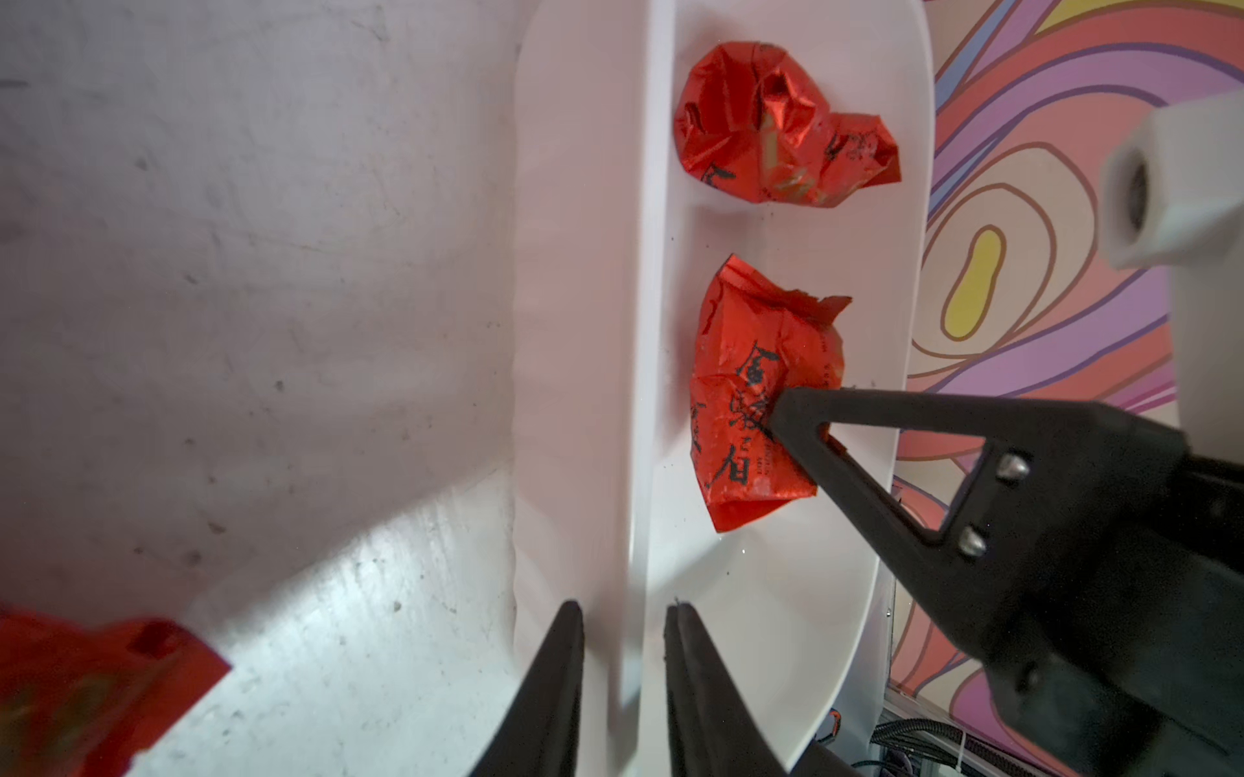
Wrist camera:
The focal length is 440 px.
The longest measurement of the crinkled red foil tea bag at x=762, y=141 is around 3.2 in.
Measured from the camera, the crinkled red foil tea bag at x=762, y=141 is 5.6 in away.
